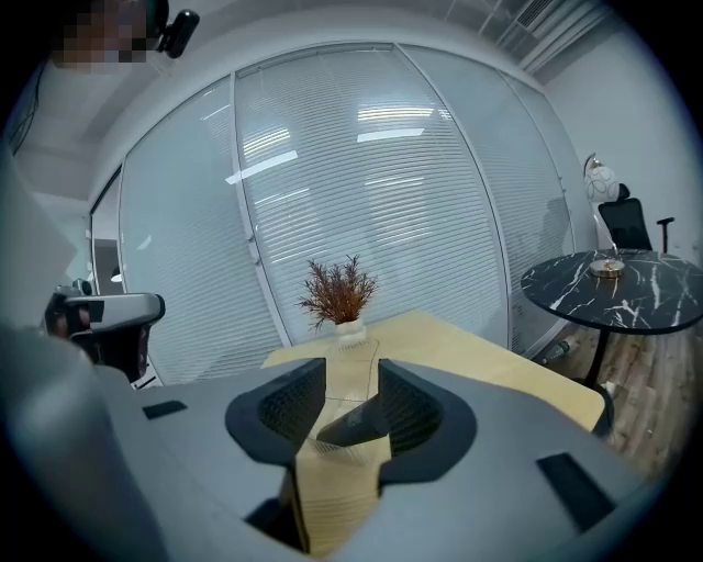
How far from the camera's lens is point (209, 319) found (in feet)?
1.99

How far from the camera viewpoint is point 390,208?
61.7 centimetres

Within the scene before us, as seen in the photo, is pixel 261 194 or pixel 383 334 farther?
pixel 261 194

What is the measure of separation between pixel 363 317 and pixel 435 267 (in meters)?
0.37

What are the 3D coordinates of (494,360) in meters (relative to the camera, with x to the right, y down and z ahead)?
(0.274, 0.156, 0.240)

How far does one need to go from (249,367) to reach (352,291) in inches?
24.66

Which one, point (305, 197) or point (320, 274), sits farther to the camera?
point (305, 197)

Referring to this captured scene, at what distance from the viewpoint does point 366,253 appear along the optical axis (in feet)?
2.07

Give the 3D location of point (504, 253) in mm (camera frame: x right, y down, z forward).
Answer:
(754, -131, 642)

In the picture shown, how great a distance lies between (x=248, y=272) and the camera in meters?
0.61

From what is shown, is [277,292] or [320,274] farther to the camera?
[277,292]

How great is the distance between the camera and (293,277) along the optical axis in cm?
62.3

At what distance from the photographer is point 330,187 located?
59.9cm

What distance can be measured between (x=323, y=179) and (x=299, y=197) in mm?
119

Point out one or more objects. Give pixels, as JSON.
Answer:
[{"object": "remote", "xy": [349, 425]}]

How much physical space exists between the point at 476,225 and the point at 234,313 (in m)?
1.15

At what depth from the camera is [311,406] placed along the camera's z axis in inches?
3.47

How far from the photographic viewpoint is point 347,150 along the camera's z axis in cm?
58.5
